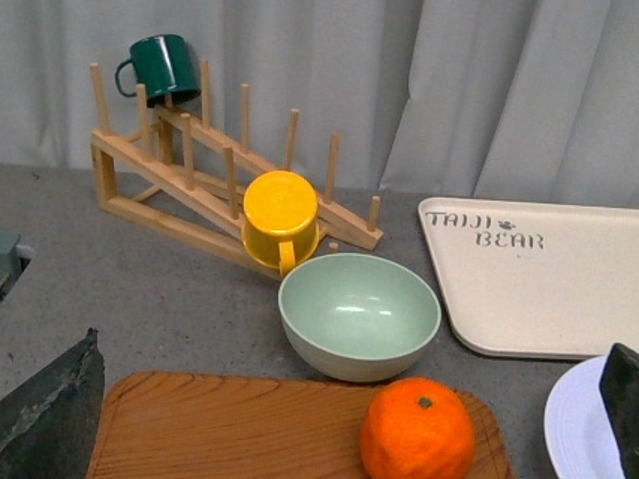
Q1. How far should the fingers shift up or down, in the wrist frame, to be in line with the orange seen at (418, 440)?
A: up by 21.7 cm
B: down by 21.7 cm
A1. B

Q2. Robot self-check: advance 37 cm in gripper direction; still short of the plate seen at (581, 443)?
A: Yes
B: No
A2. B

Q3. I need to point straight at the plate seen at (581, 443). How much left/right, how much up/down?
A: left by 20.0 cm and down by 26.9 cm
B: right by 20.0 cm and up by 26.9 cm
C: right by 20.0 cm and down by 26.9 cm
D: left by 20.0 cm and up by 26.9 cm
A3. C

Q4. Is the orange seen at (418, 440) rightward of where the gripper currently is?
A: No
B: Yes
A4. B

